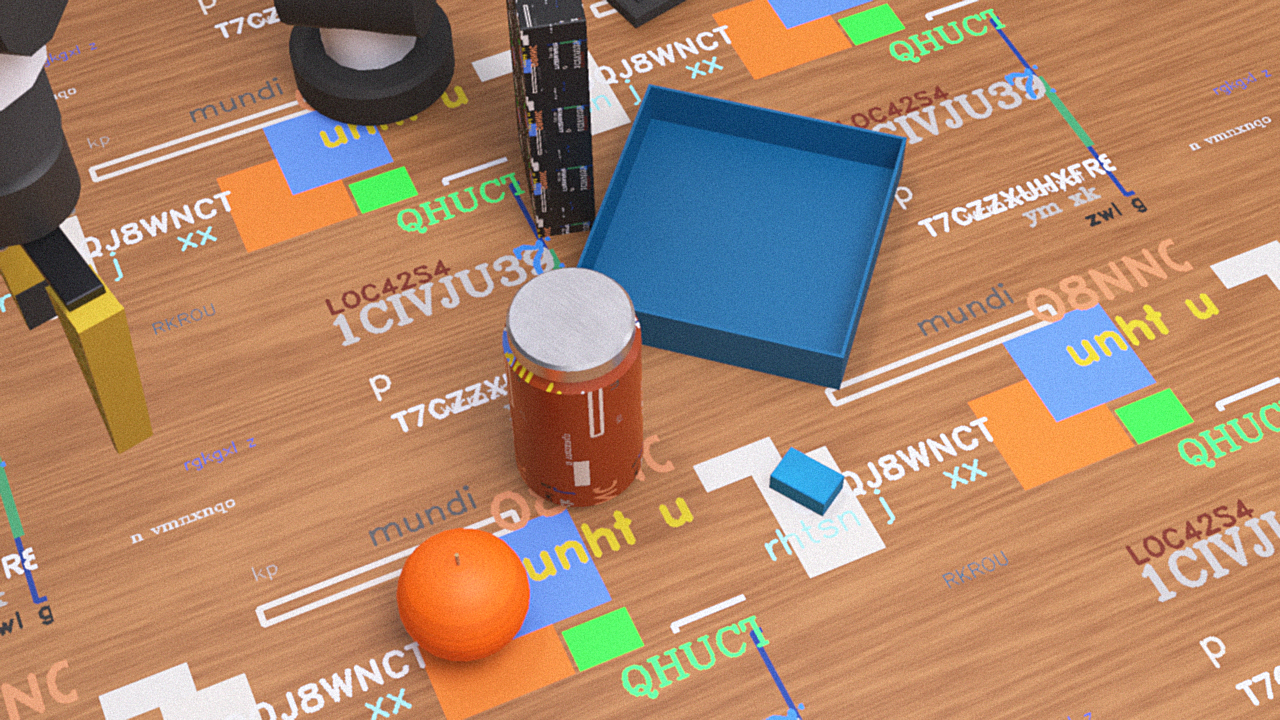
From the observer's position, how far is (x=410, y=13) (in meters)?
1.323

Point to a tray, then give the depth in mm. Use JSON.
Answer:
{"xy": [746, 232], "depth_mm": 1342}

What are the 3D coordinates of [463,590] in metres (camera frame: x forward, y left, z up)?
(1.112, 0.098, -0.128)

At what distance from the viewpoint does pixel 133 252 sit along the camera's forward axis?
1.342m

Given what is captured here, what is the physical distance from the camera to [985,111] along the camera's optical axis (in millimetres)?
1406

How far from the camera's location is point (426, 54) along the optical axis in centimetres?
139.6

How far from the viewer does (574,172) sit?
1296 millimetres

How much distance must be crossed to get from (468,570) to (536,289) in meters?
0.163

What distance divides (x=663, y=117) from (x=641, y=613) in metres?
0.386

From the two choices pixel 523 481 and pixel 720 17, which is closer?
pixel 523 481

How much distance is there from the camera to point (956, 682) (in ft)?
3.776

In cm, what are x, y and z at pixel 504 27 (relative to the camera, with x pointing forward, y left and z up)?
(145.9, 9.9, 24.2)

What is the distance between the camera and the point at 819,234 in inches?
52.75

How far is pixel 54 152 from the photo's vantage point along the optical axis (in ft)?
2.611

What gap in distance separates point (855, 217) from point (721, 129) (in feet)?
0.384

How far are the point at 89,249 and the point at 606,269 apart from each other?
1.142ft

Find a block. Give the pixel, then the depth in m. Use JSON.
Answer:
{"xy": [806, 481], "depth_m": 1.212}

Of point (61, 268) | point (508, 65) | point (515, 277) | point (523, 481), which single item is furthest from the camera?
point (508, 65)

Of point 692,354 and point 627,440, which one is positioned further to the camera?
point 692,354
